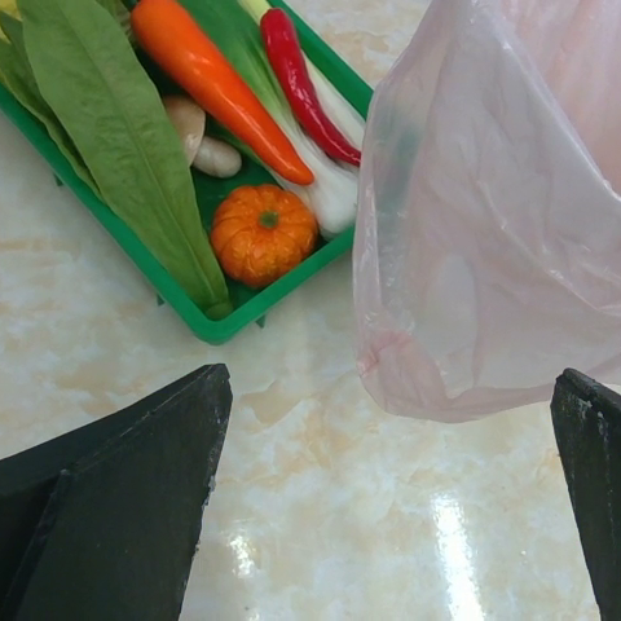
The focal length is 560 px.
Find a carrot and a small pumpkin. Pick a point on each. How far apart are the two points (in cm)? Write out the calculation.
Carrot: pixel (172, 39), depth: about 39.1 cm
Small pumpkin: pixel (264, 233), depth: about 40.1 cm
Gap across the image: about 15.0 cm
Depth gap = 40.1 - 39.1 = 1.0 cm
Distance = sqrt(gap across the image^2 + depth gap^2) = sqrt(15.0^2 + 1.0^2) = 15.0 cm
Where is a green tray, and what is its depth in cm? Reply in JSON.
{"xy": [252, 303], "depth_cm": 37.0}
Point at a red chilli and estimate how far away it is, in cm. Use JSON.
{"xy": [278, 31], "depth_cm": 42.9}
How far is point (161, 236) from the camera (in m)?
0.372
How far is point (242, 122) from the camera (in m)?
0.401
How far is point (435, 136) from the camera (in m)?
0.232
